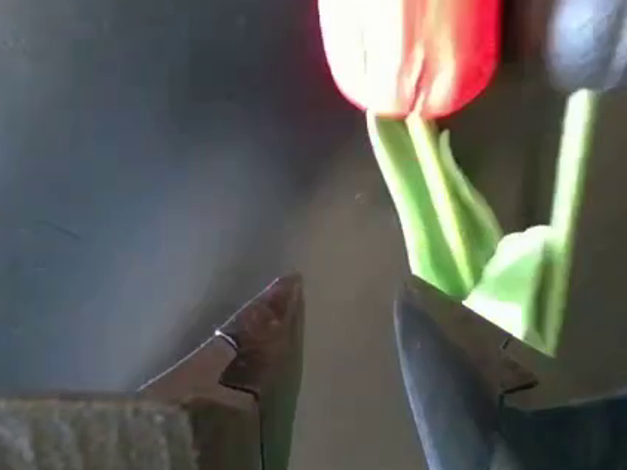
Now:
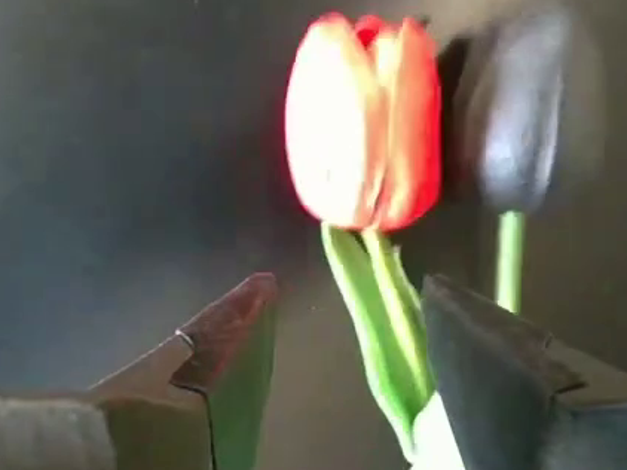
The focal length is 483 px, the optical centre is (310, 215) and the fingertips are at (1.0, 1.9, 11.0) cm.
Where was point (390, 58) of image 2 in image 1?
out of view
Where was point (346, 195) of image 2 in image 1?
[387, 80]
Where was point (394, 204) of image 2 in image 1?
[436, 90]
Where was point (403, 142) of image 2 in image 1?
[448, 14]
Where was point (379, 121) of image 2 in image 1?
out of view
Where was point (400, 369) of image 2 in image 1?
[444, 259]
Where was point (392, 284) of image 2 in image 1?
[440, 174]
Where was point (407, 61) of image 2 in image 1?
out of view
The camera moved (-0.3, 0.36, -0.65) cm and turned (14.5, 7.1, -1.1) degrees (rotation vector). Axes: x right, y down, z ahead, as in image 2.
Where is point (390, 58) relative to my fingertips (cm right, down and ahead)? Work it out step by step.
Match in image 1: out of view, so can't triangulate
Depth by eye ~ 9.7 cm
Right of the camera = (x - centre x) * depth / focal length = (390 - 310) * 9.7 / 483 = 1.6 cm
Down from the camera = (y - centre y) * depth / focal length = (58 - 215) * 9.7 / 483 = -3.2 cm
From the fingertips = (right, down, depth) - fingertips = (1.6, -3.2, 9.7) - (1.0, 1.9, 11.0) = (0.6, -5.1, -1.3) cm
Is that point where the fingertips would close? no
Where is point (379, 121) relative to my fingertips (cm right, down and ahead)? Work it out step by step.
Match in image 1: out of view, so can't triangulate
Depth by eye ~ 9.6 cm
Right of the camera = (x - centre x) * depth / focal length = (379 - 310) * 9.6 / 483 = 1.4 cm
Down from the camera = (y - centre y) * depth / focal length = (121 - 215) * 9.6 / 483 = -1.9 cm
From the fingertips = (right, down, depth) - fingertips = (1.4, -1.9, 9.6) - (1.0, 1.9, 11.0) = (0.4, -3.8, -1.4) cm
Is that point where the fingertips would close? no
